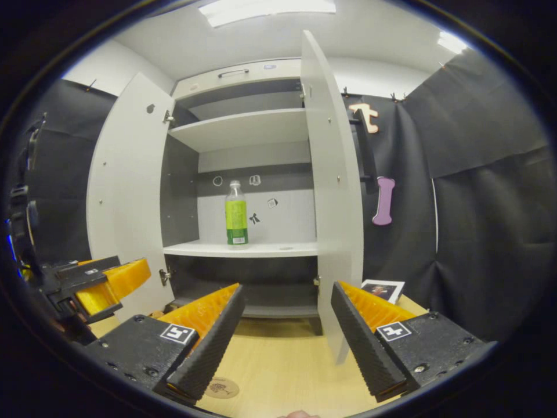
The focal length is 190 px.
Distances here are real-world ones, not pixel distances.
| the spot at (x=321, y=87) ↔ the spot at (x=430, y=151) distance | 101.3 cm |
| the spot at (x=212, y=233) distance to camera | 79.3 cm |
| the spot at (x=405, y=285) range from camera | 83.8 cm |
